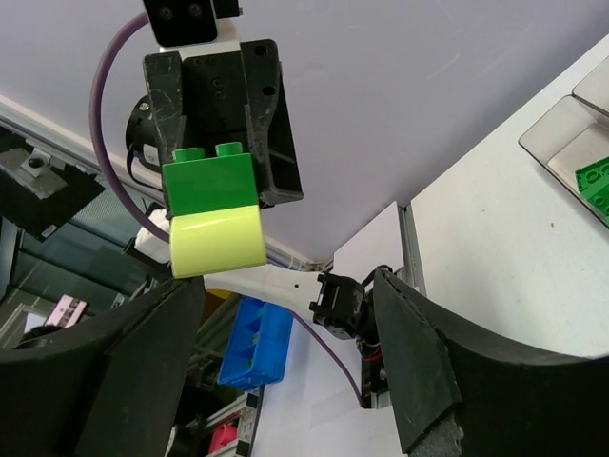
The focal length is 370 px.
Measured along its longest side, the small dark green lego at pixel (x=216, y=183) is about 3.2 cm.
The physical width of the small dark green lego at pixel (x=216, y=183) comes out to 1.9 cm.
